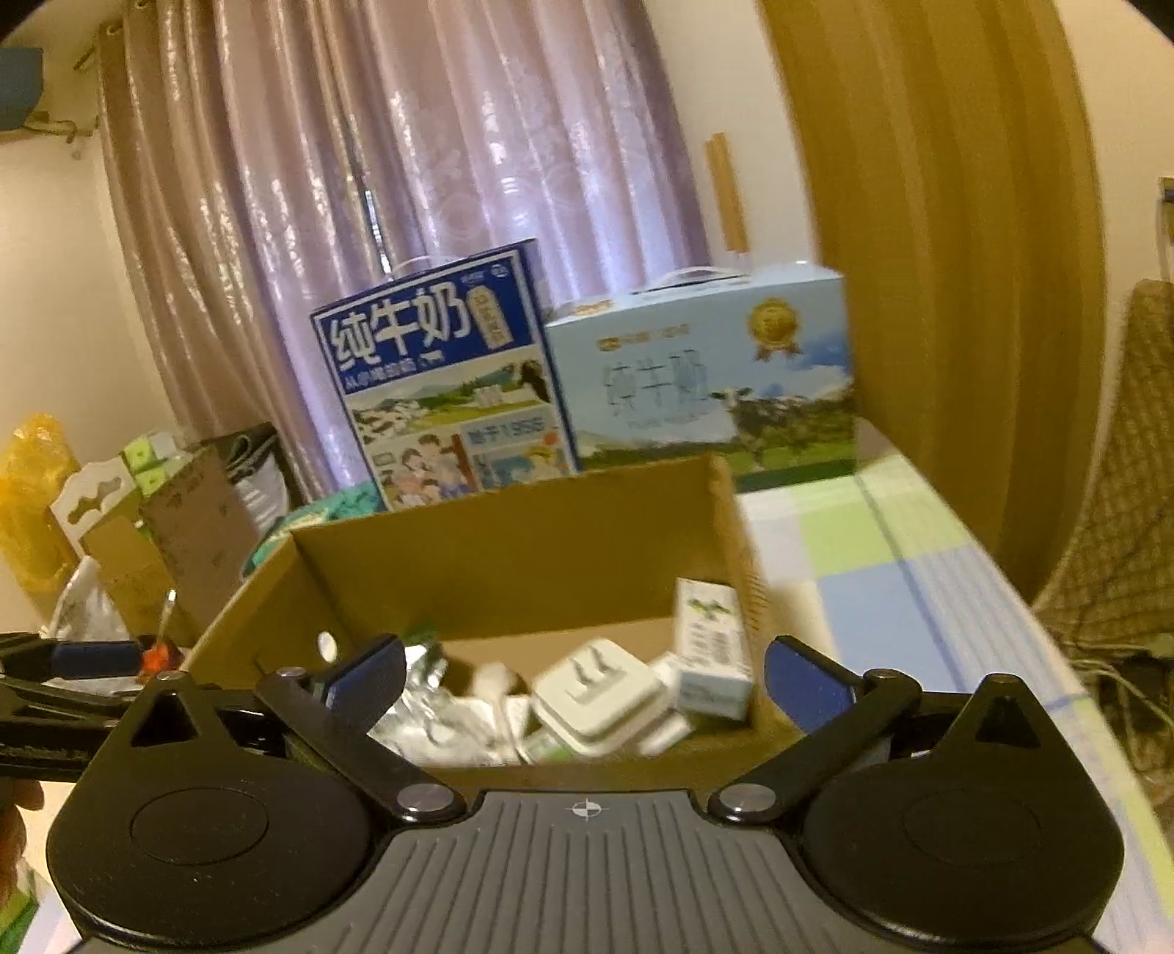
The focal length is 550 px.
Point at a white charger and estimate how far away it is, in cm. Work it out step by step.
Pixel: (601, 697)
Opposite edges: (552, 732), (643, 663)
Size in pixels = sqrt((643 - 552)**2 + (732 - 663)**2) = 114 px
Real size ~ 6.3 cm
Distance from the camera = focal length * real size / size in pixels = 550 * 6.3 / 114 = 30.4 cm
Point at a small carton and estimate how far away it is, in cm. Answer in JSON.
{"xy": [715, 677], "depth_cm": 26.7}
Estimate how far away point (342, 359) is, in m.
0.495
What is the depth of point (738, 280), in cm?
46.9
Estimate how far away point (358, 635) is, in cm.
44.6
